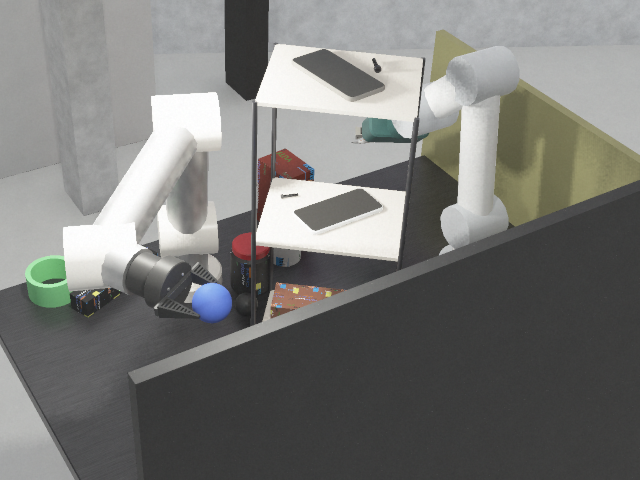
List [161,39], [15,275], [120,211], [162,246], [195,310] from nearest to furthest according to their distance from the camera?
[195,310] → [120,211] → [162,246] → [15,275] → [161,39]

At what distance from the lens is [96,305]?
1.876m

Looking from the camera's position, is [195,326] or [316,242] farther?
[195,326]

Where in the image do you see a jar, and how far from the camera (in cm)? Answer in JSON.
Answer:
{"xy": [243, 265], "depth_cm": 188.7}

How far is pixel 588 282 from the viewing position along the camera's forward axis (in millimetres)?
1485

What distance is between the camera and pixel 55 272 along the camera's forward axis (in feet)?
6.384

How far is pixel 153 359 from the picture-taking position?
1791 millimetres

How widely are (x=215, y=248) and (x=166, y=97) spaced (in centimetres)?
33.8

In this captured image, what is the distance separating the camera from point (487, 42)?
464.3 cm

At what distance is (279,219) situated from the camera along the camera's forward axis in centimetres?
169.4

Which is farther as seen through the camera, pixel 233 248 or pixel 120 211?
pixel 233 248

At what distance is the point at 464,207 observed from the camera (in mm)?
1909

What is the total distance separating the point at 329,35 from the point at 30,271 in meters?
2.856

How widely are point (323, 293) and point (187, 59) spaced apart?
110.49 inches

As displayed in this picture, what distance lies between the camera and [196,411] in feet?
3.818

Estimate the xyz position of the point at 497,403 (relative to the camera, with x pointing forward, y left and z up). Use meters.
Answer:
(1.532, -0.265, -0.244)

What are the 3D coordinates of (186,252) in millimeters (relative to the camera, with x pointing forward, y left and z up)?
(1861, 242, -23)

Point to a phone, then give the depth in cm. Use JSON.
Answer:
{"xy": [337, 211], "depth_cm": 170.5}

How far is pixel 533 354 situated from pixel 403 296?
1.127 feet
